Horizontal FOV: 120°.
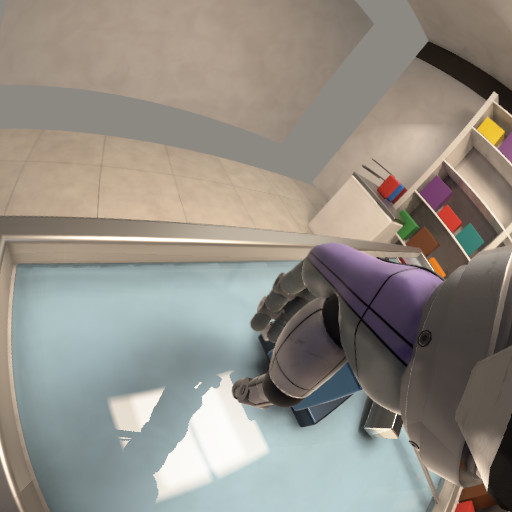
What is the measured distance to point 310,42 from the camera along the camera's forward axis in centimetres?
264.0

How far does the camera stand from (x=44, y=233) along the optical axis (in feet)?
0.610

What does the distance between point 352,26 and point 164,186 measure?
13.008 feet

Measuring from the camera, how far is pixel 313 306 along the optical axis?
0.297ft

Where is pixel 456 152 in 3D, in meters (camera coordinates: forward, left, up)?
(1.630, -1.917, 0.990)

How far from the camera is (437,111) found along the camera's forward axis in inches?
80.14

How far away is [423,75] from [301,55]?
183.0 cm

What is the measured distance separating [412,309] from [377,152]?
342.9 cm

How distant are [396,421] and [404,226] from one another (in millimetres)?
2201

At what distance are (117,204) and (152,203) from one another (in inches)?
9.78

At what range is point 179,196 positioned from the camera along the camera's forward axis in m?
1.713

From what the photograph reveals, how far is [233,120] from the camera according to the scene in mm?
3473

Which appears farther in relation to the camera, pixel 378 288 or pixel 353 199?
pixel 353 199

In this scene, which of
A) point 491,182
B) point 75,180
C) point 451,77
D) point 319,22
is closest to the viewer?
point 75,180

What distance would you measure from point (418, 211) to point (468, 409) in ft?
9.570

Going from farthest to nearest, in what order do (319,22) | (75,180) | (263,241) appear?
1. (319,22)
2. (75,180)
3. (263,241)

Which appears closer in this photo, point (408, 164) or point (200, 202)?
point (200, 202)

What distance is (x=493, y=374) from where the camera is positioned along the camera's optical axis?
0.014 metres

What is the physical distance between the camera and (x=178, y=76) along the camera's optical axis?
2.522 m

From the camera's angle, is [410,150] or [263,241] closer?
[263,241]

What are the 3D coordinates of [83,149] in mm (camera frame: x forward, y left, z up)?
(1451, 1350, 834)

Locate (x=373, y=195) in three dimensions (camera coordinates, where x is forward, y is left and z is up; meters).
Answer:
(1.915, -1.023, 0.527)

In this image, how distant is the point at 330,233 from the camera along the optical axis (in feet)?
7.473
